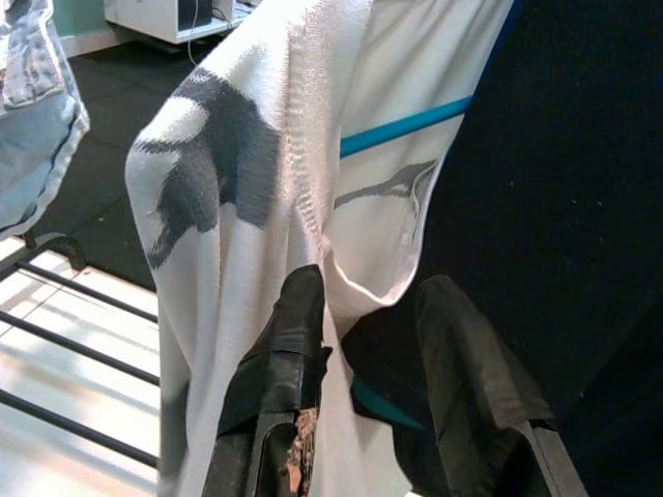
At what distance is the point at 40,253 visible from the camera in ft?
2.654

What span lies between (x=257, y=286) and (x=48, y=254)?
35.15 inches

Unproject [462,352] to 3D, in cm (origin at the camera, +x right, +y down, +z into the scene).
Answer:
(2.3, 1.9, 7.2)

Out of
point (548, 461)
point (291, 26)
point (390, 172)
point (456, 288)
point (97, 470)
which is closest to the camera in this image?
point (548, 461)

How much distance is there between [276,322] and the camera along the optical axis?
0.260ft

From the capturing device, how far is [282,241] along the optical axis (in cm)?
14.2

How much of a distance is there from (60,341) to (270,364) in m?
0.839

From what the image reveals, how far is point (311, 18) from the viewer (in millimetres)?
128

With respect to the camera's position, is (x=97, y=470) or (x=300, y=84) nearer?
(x=300, y=84)

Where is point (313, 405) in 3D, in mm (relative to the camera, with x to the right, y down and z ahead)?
(-3, 26, 68)

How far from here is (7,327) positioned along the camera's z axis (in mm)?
741

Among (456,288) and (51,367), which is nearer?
(456,288)

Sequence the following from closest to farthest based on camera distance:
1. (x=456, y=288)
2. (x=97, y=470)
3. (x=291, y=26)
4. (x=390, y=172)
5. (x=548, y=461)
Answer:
(x=548, y=461) < (x=456, y=288) < (x=291, y=26) < (x=390, y=172) < (x=97, y=470)

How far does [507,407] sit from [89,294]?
89.5cm

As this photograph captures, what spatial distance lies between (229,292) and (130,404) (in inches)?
26.44

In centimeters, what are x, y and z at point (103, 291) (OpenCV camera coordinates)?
(-44.9, 9.4, 81.8)

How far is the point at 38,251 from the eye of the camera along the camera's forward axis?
2.643 ft

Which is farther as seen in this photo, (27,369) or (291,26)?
(27,369)

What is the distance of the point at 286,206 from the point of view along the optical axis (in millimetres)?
138

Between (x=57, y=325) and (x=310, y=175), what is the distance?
0.811 m

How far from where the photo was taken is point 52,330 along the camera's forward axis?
75.5 centimetres

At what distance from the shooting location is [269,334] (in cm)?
7.6
